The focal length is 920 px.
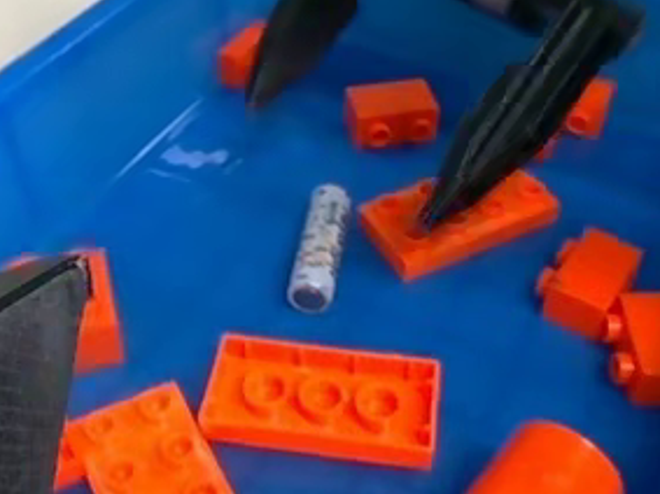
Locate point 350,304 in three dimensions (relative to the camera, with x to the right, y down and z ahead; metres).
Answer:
(0.006, 0.017, 0.279)

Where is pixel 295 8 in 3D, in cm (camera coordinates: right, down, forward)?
(-1.2, -7.8, 29.7)

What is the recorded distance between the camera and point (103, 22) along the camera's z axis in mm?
289

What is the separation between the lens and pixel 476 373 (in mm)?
261

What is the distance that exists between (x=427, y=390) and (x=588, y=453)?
4.9 centimetres

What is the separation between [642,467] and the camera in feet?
0.792

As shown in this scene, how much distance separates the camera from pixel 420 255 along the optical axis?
28.3 centimetres

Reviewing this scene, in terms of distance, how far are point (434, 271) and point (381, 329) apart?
2.9cm

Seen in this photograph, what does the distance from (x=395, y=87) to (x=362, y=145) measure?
0.083 ft

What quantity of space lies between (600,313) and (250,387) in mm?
101

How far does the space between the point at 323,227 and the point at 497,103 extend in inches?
2.74

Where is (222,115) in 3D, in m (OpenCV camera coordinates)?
(-0.041, -0.050, 0.347)

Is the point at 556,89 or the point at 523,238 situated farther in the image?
the point at 523,238

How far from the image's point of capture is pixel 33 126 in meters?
0.274

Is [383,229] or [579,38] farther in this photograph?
[383,229]

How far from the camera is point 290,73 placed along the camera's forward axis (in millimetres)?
305

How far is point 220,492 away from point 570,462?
0.268 feet

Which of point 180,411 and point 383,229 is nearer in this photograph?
point 180,411

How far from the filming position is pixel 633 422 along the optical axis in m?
0.251

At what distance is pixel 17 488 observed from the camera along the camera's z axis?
78mm

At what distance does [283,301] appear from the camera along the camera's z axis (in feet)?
0.917
